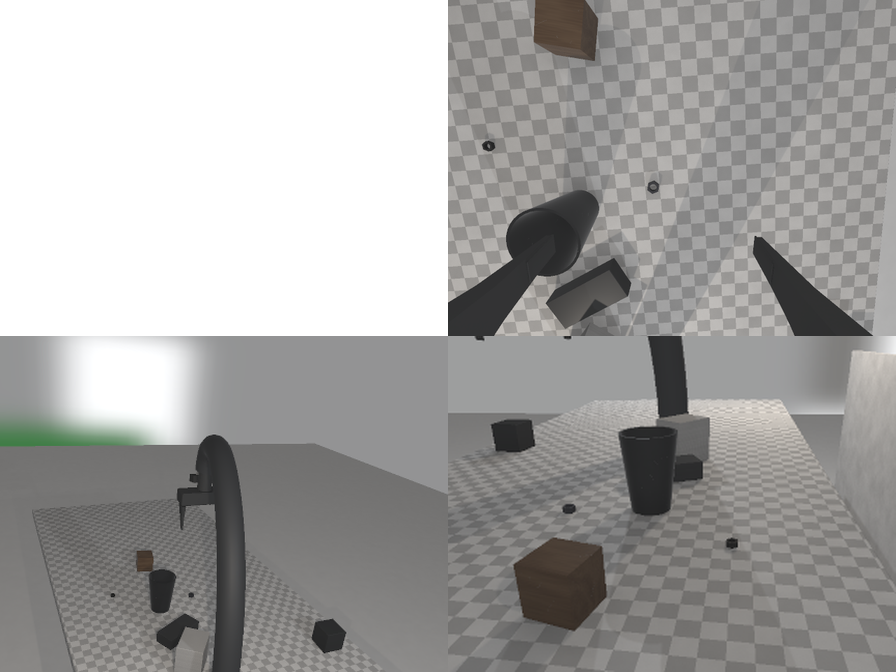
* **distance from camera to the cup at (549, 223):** 32.6 centimeters.
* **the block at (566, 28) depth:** 26.9 centimeters.
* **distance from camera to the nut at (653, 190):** 35.4 centimeters.
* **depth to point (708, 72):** 32.9 centimeters.
